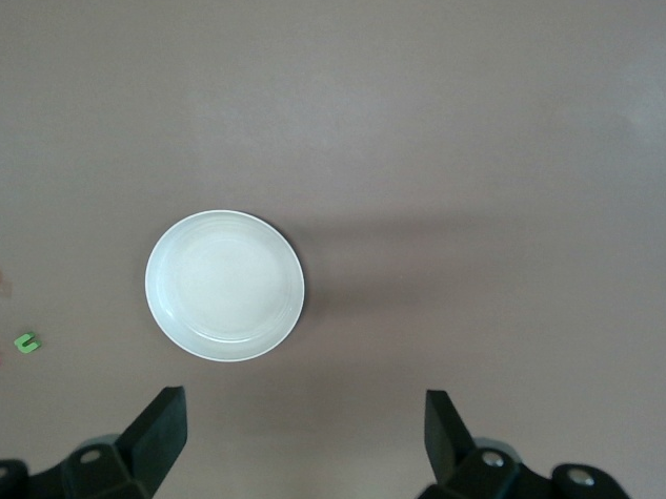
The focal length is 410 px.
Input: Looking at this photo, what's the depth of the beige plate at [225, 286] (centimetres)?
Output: The camera is 53.2 cm from the beige plate at [225, 286].
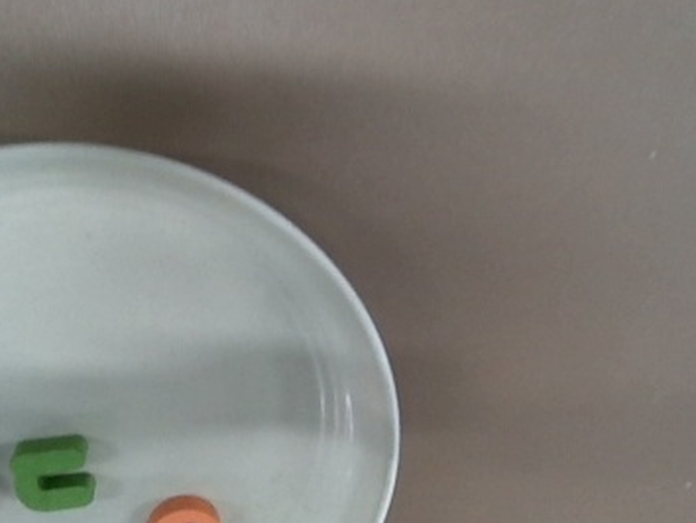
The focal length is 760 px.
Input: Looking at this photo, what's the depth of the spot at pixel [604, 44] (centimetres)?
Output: The camera is 24.3 cm from the spot at pixel [604, 44].
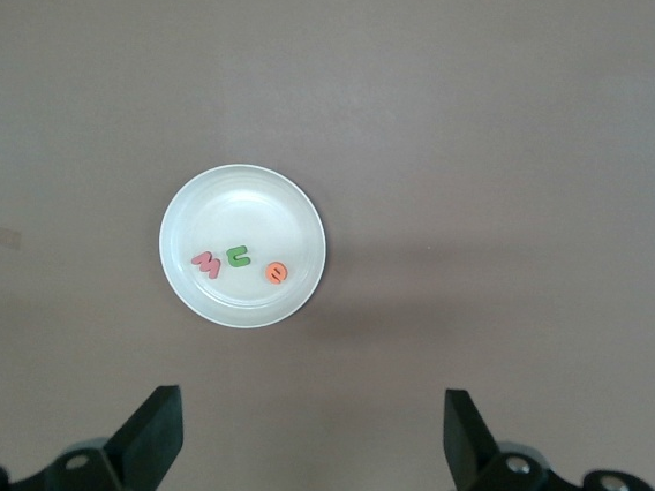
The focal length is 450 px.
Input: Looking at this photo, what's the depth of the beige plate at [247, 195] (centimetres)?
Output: The camera is 54.6 cm from the beige plate at [247, 195].
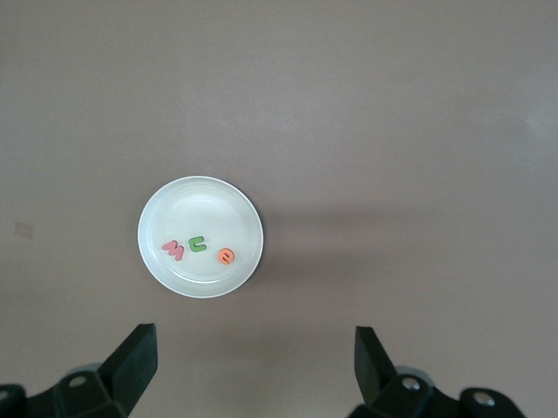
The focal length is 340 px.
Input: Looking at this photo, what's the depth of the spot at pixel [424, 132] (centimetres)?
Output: The camera is 53.2 cm from the spot at pixel [424, 132].
